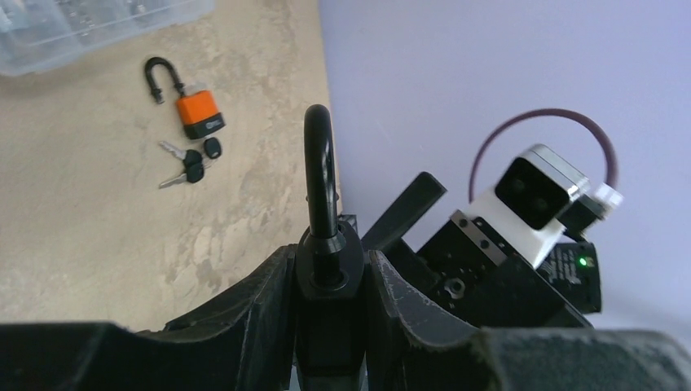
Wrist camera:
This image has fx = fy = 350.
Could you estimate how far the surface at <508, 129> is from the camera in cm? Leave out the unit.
64.8
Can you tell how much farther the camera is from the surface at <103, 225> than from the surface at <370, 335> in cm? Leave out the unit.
17.4
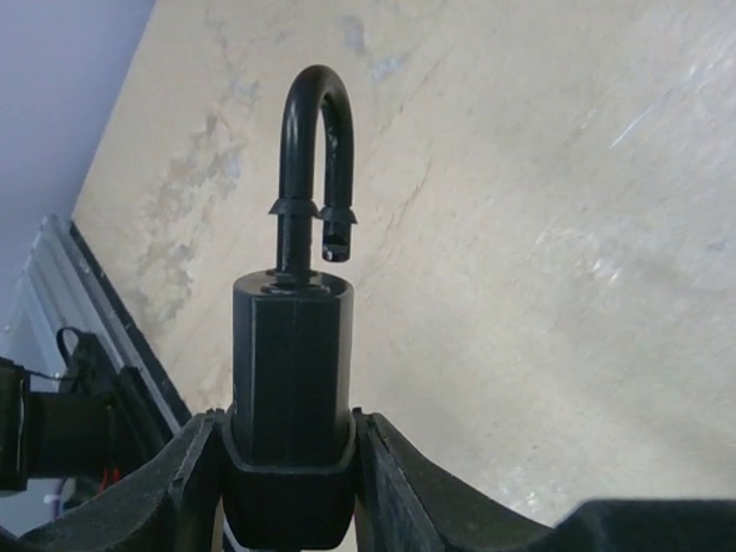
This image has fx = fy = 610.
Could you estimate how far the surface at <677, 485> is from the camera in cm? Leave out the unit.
20.8
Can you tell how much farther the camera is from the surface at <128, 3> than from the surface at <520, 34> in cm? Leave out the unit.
27.3
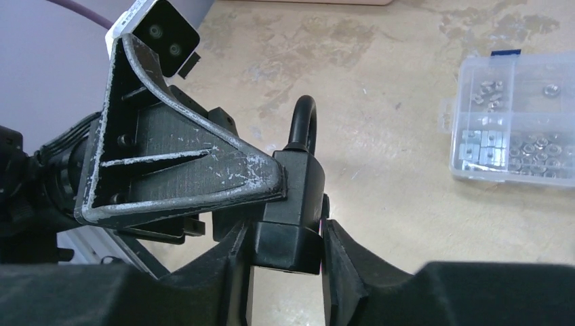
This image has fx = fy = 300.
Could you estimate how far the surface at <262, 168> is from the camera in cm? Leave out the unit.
11.4
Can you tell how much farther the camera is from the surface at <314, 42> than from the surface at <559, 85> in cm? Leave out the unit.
19.9
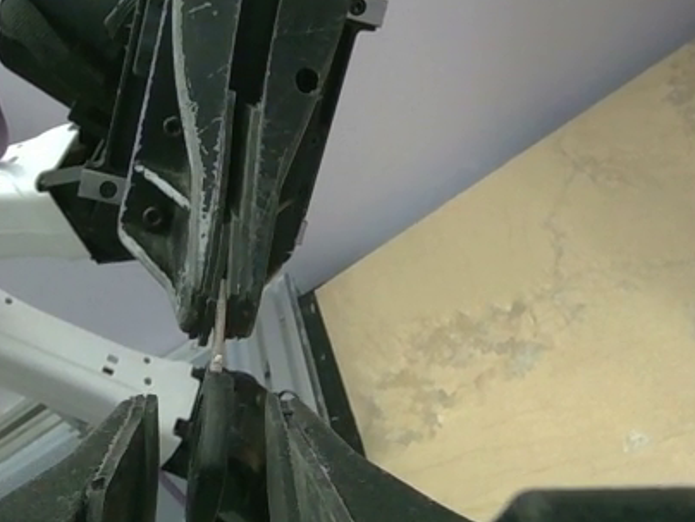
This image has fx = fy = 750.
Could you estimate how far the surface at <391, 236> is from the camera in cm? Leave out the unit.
84.9
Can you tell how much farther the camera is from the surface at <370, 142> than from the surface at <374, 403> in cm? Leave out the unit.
11.2
